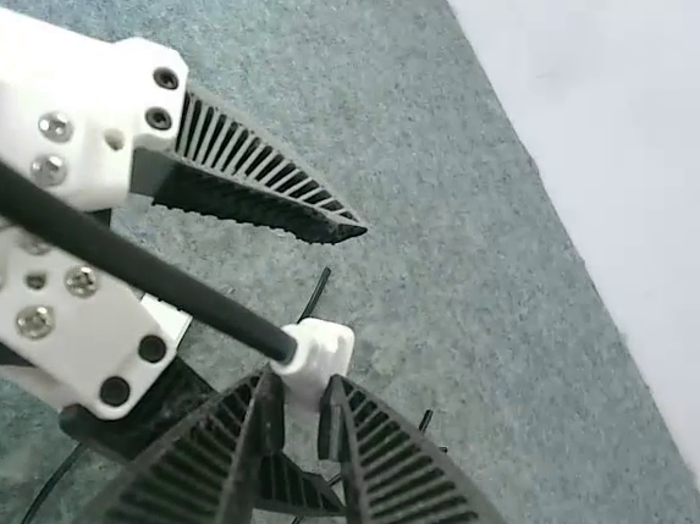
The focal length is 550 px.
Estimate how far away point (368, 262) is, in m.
0.411
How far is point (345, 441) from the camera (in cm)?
10.6
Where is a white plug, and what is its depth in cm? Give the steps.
Location: (317, 346)
Opposite edges: (298, 401), (324, 321)
Size in the image = √((324 - 298)² + (401 - 321)²) = 84 px
Physical size ≈ 2.0 cm
Distance = focal length · physical size / size in the image = 550 · 2.0 / 84 = 13.1 cm
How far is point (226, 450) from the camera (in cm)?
9.7
